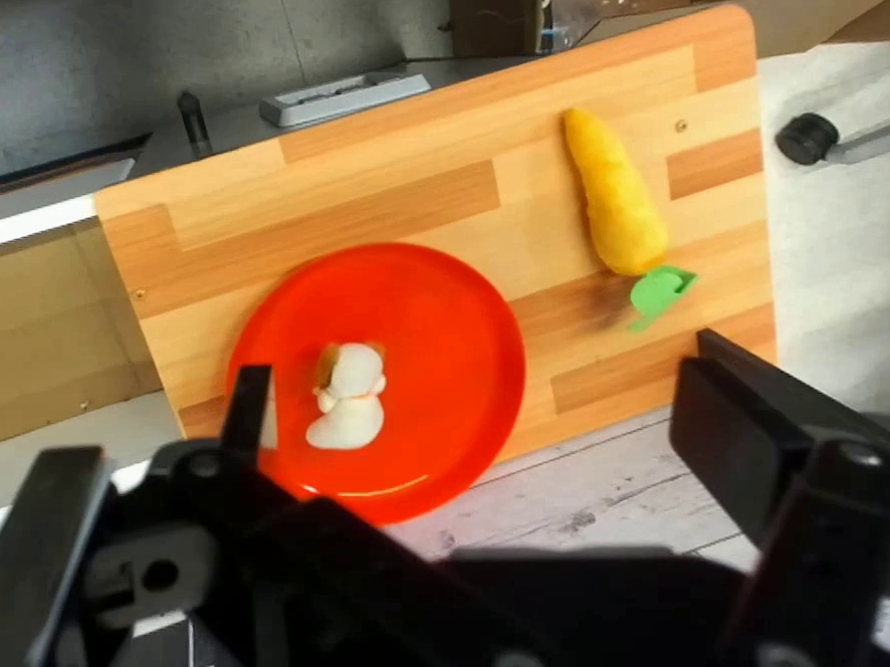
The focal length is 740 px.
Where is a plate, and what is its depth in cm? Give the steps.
Location: (454, 367)
Opposite edges: (245, 324), (512, 428)
Apparent size = √((512 − 245)² + (428 − 324)²) = 287 px
Actual size ≈ 17.1 cm
Distance from the camera = focal length × actual size ÷ apparent size = 740 × 17.1 ÷ 287 = 44.1 cm
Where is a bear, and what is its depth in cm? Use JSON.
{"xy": [351, 400], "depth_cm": 44.0}
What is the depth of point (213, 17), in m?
0.902
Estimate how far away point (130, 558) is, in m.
0.097
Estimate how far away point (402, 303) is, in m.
0.444
